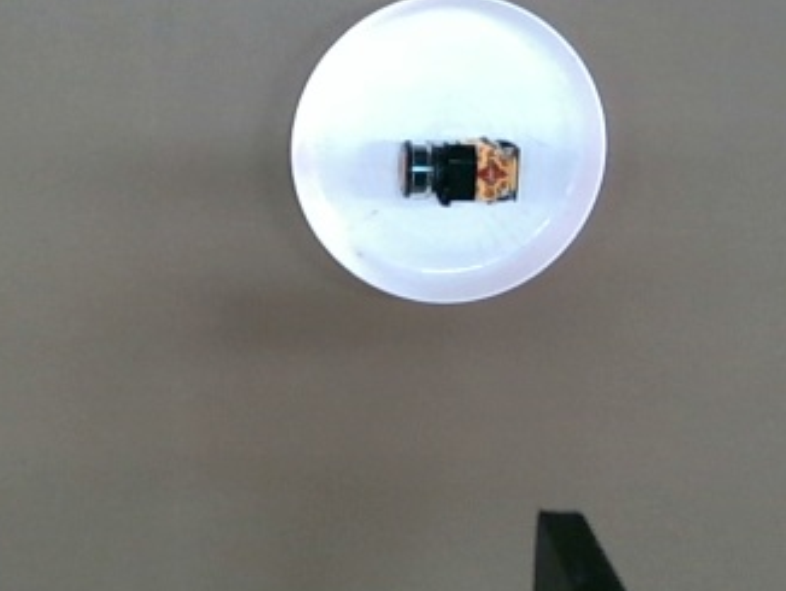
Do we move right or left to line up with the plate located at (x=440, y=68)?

right

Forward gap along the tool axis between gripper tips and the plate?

400 millimetres

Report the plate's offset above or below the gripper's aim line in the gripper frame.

88 millimetres up

